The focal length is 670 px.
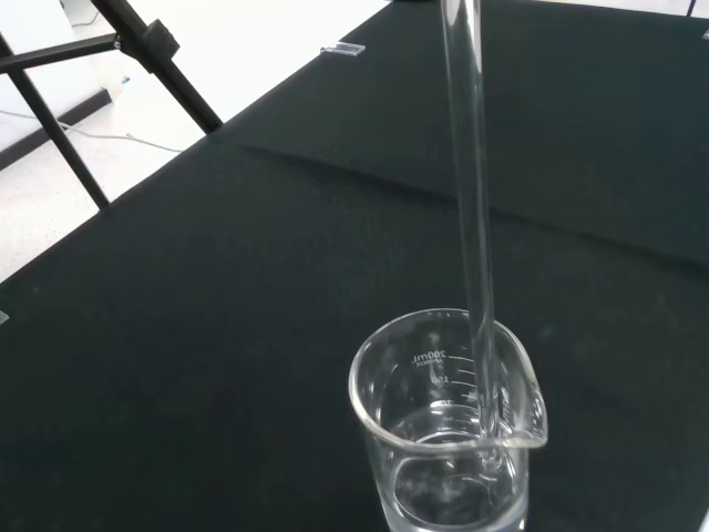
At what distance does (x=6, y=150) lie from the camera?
7.159ft

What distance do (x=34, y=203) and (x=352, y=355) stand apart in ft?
6.12

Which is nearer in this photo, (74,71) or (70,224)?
(70,224)

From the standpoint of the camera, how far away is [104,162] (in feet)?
6.74

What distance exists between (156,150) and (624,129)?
1760 millimetres

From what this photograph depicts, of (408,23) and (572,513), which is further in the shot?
(408,23)

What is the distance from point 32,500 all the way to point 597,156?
426 millimetres

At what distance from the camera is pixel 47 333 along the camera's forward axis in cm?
44.9

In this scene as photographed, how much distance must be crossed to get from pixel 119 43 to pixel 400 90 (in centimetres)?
25.4

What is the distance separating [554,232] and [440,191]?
0.303 ft

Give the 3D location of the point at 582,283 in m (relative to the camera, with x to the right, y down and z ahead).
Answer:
(0.135, 0.010, 0.410)

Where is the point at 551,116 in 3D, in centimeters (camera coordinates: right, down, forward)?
(15.7, -12.2, 55.2)

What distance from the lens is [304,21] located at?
2.77m

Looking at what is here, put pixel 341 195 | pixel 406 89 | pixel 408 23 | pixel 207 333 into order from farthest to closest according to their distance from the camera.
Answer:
pixel 408 23 > pixel 406 89 > pixel 341 195 > pixel 207 333

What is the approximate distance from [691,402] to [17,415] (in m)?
0.37

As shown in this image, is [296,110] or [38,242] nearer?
[296,110]

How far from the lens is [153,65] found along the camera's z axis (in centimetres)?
61.0

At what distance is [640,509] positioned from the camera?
0.993 feet

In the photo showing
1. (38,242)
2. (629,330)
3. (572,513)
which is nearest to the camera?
(572,513)

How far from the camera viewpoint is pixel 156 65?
0.61 m

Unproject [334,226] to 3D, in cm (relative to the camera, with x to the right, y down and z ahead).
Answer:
(-1.7, -2.9, 48.7)

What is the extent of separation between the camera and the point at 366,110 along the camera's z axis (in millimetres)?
607

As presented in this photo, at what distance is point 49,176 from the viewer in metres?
2.09
